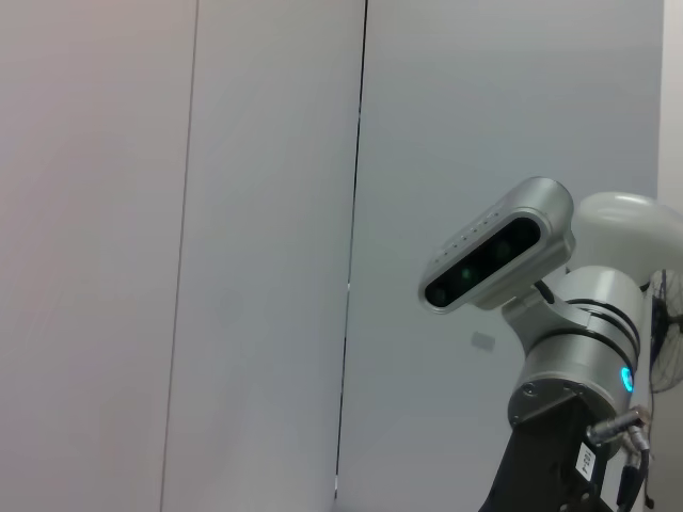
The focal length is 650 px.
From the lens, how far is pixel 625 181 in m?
0.815

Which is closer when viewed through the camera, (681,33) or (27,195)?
(27,195)

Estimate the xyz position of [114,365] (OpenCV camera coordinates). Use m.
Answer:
(-0.174, 0.085, 0.518)

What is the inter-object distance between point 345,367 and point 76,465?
1.650 feet

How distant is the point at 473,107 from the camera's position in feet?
2.930

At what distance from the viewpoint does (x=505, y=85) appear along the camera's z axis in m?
0.879

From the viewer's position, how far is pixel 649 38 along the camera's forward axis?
814 millimetres

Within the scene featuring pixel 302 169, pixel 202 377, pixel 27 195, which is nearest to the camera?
pixel 27 195

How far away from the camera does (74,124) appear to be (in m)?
0.464

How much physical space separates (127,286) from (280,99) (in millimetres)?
309

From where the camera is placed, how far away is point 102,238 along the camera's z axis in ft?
1.635

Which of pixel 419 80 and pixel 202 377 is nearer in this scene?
pixel 202 377

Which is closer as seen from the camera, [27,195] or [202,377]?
[27,195]

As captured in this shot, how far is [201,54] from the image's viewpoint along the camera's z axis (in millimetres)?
595

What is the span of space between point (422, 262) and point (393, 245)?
4.9 centimetres

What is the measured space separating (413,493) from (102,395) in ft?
1.747

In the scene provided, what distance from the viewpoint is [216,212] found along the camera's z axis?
63.3 centimetres

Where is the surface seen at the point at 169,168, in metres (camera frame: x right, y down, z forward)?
(-0.143, -0.079, 0.564)

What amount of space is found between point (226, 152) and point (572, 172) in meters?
0.456

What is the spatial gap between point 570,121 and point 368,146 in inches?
10.81

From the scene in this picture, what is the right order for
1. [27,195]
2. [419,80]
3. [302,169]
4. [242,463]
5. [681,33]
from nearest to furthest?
[27,195]
[242,463]
[302,169]
[419,80]
[681,33]

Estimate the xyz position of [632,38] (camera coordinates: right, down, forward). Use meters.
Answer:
(0.373, -0.276, 0.822)

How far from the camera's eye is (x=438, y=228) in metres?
0.903
